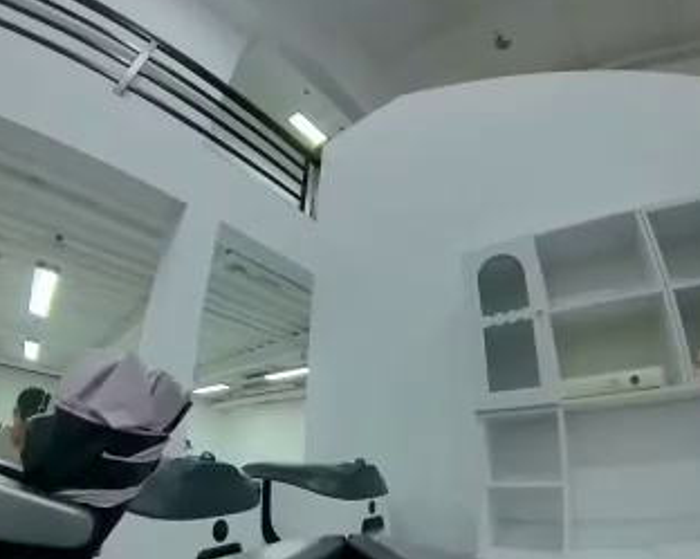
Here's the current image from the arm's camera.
Q1. how far away is the umbrella located at (124, 398) from the camera in this shot
A. 0.34 metres
B. 0.08 metres
C. 0.04 metres
D. 0.16 metres
A1. D. 0.16 metres

Q2. Depth of the surface at (584, 124) from the viewer?
A. 1.54 metres
B. 3.38 metres
A2. A. 1.54 metres

Q3. Determine whether the surface at (371, 171) or the surface at (70, 501) is closer to the camera.
A. the surface at (371, 171)
B. the surface at (70, 501)
A3. B. the surface at (70, 501)

Q4. What depth would a depth sensor at the camera report for the surface at (557, 176)?
A. 3.32 metres
B. 1.53 metres
A4. B. 1.53 metres

Q5. What's the distance to the surface at (111, 214) from the camera position?
A. 1.04 metres
B. 0.50 metres
C. 2.17 metres
A5. C. 2.17 metres

Q6. Estimate the distance that separates the umbrella located at (124, 398) and the surface at (111, 214).
A. 0.73 metres
B. 4.89 metres
C. 1.38 metres
D. 2.59 metres
A6. D. 2.59 metres

Q7. Could you figure out which of the surface at (602, 288) and the surface at (553, 90) is farther away?
A. the surface at (553, 90)
B. the surface at (602, 288)
A7. A. the surface at (553, 90)

